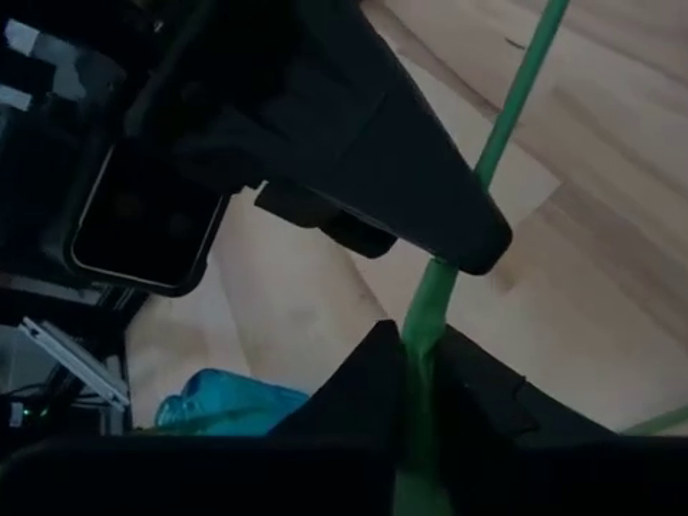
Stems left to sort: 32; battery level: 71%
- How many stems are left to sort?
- 32 stems
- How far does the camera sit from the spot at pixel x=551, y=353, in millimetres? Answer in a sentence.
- The camera's distance to the spot at pixel x=551, y=353 comes out to 228 millimeters.
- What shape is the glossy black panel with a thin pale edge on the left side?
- A rounded rectangle
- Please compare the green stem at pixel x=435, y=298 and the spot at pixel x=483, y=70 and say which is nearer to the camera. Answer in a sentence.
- Of the two, the green stem at pixel x=435, y=298 and the spot at pixel x=483, y=70, the one nearest the camera is the green stem at pixel x=435, y=298.
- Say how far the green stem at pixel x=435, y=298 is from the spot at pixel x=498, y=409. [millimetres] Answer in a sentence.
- The actual distance between the green stem at pixel x=435, y=298 and the spot at pixel x=498, y=409 is close to 30 millimeters.
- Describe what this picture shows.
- A dim close-up shows black gripper parts around a long green stem-like strip above a light wooden surface, with a teal object lying nearby.
